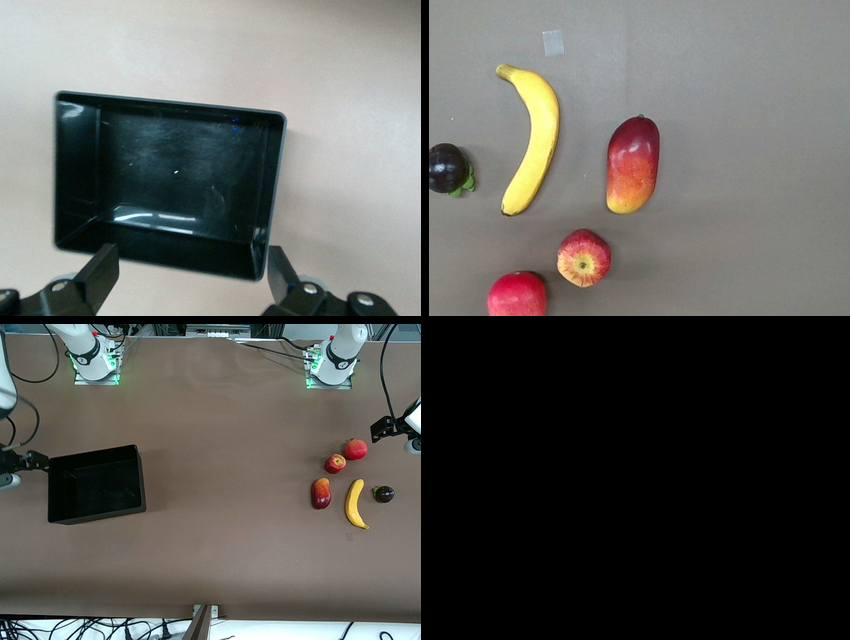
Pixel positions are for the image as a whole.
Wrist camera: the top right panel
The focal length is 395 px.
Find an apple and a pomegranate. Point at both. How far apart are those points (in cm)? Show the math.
Apple: at (582, 257), depth ~ 48.3 cm
Pomegranate: at (518, 302), depth ~ 49.2 cm
Offset across the image ~ 9.9 cm
Depth offset = 49.2 - 48.3 = 0.9 cm
Distance = sqrt(offset across the image**2 + depth offset**2) = sqrt(9.9**2 + 0.9**2) = 9.9 cm
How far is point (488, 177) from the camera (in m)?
0.53
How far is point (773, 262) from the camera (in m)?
0.54
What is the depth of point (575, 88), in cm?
50.2
